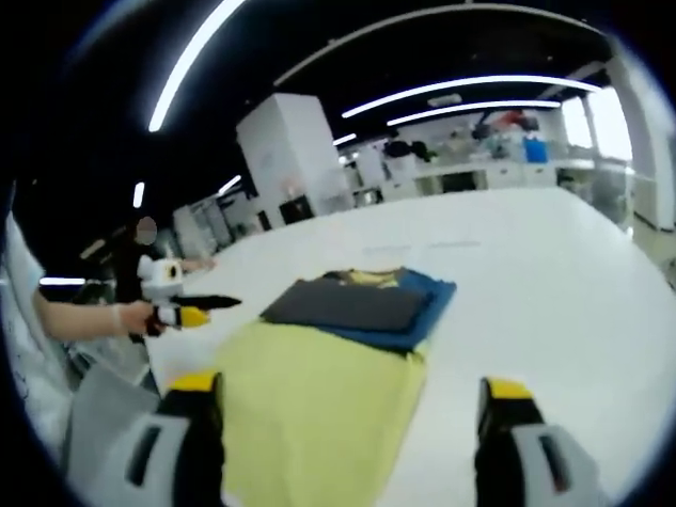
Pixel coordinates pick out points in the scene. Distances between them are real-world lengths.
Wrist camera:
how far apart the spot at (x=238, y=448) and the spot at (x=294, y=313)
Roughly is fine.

26 centimetres.

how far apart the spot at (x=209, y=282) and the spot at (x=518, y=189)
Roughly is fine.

146 centimetres.

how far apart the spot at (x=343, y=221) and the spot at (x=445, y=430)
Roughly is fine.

98 centimetres.

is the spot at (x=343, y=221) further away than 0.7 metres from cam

Yes.

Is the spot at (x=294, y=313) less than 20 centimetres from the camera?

No.

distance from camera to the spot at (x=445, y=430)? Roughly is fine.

13 centimetres.

